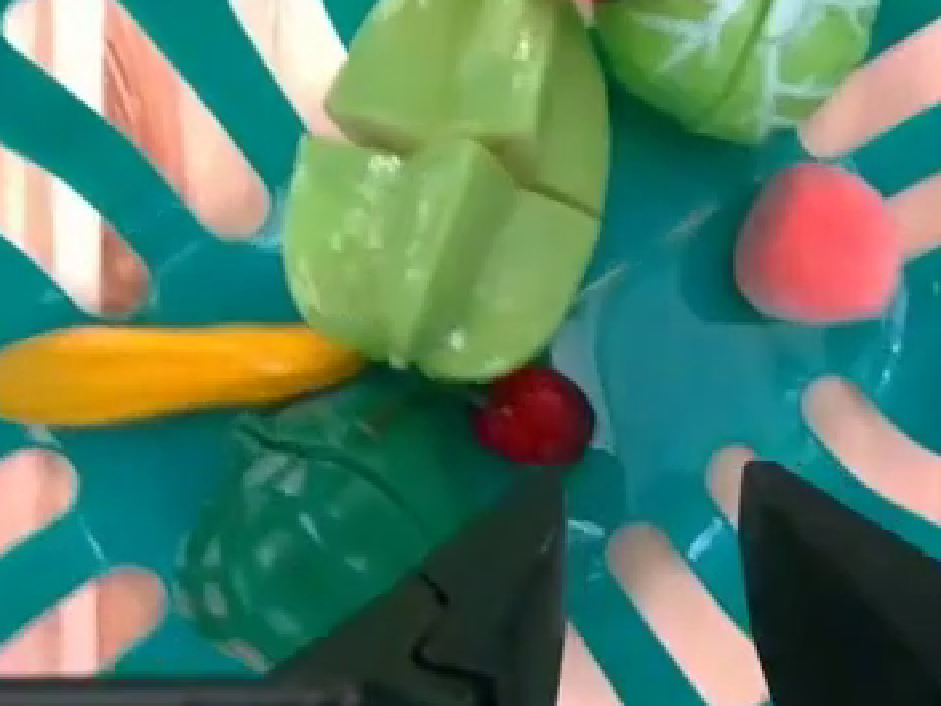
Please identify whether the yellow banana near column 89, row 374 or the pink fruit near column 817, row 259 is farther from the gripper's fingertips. yellow banana
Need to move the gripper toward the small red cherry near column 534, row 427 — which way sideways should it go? left
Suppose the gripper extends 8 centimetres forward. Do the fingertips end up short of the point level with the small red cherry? no
